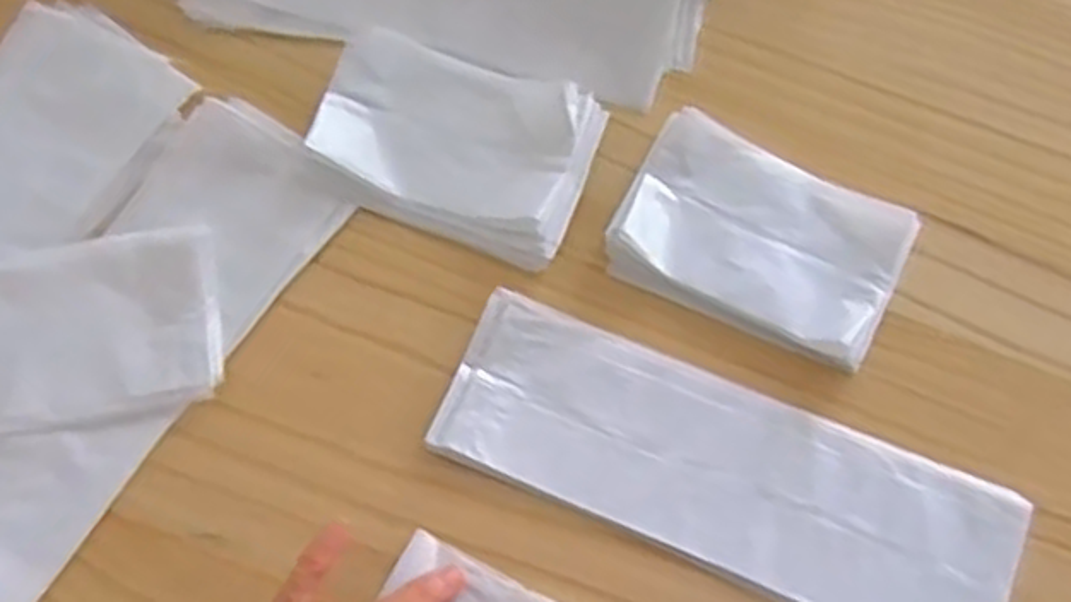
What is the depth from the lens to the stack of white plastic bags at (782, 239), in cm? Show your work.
Edges: (631, 183), (887, 305)
True span across the view ≈ 13.5 cm
Span in pixels = sqrt((887 - 631)^2 + (305 - 183)^2) = 284 px
Focal length ≈ 1090 px
Distance from the camera = focal length * true span / span in pixels = 1090 * 13.5 / 284 = 51.8 cm
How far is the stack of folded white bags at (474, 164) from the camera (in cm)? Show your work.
Edges: (325, 93), (583, 189)
True span across the view ≈ 13.4 cm
Span in pixels = sqrt((583 - 325)^2 + (189 - 93)^2) = 275 px
Distance from the camera = focal length * true span / span in pixels = 1090 * 13.4 / 275 = 53.1 cm
